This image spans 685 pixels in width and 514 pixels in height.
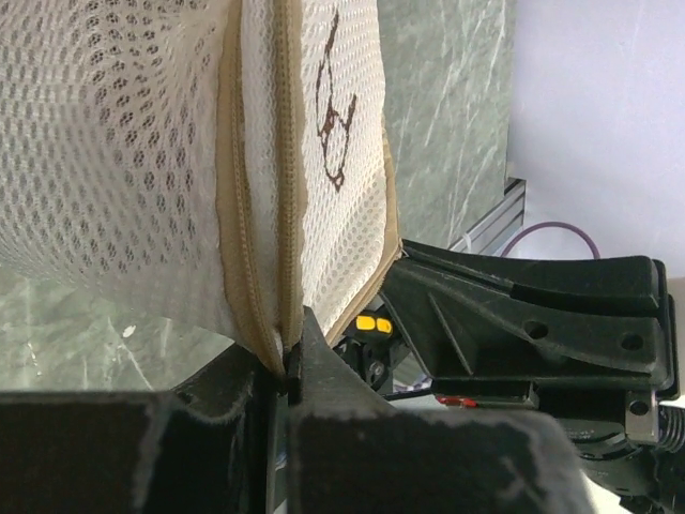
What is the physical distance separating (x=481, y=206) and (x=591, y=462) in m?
0.40

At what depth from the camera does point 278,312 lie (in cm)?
10.7

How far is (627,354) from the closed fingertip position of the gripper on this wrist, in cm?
13.0

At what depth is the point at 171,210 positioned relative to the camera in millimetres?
99

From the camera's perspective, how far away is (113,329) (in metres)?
0.26

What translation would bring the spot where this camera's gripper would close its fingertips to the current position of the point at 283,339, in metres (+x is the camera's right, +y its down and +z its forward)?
(0.004, 0.001, -0.043)

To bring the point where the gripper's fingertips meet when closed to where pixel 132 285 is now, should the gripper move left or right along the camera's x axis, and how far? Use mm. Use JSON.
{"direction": "left", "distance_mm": 31}

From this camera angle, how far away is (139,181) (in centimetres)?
9.8

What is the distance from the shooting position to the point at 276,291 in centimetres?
10.6

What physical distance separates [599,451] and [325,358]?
0.20 meters

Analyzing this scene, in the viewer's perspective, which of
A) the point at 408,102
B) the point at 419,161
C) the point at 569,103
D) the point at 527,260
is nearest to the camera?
the point at 527,260

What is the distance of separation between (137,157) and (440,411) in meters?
0.09

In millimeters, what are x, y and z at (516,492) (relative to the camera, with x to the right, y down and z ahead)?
(11, 15, 31)

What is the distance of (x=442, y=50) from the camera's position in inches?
17.23

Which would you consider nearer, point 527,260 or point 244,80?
point 244,80

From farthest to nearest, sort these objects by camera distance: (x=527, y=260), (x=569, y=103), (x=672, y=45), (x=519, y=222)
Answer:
(x=519, y=222) → (x=569, y=103) → (x=672, y=45) → (x=527, y=260)

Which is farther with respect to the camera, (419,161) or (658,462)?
(419,161)

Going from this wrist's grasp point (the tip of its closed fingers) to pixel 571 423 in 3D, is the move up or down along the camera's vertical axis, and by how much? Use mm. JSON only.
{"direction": "down", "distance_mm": 54}

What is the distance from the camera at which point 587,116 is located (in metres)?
0.59

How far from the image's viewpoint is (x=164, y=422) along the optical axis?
33 mm

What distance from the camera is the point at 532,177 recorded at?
673mm

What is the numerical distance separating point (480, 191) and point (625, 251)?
224 mm

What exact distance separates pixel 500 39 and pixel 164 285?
528mm

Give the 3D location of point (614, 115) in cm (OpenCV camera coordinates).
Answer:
(32.1, -16.8, 56.8)

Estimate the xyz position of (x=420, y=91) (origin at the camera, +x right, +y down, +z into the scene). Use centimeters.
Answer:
(7.0, -15.1, 42.8)

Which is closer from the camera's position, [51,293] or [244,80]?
[244,80]

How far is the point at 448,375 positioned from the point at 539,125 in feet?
1.65
